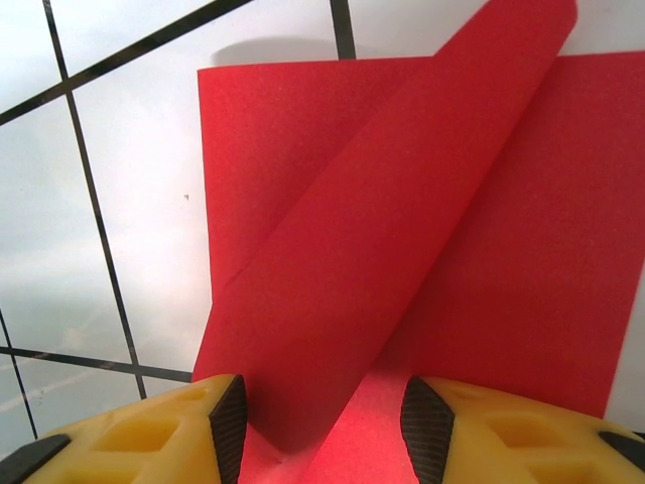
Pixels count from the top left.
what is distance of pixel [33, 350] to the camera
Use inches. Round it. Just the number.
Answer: 7
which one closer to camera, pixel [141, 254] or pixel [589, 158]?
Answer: pixel [589, 158]
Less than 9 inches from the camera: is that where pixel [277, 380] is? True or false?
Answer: true
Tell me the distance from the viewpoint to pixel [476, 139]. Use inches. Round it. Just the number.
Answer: 3
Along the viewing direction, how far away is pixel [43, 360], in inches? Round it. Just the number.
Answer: 7
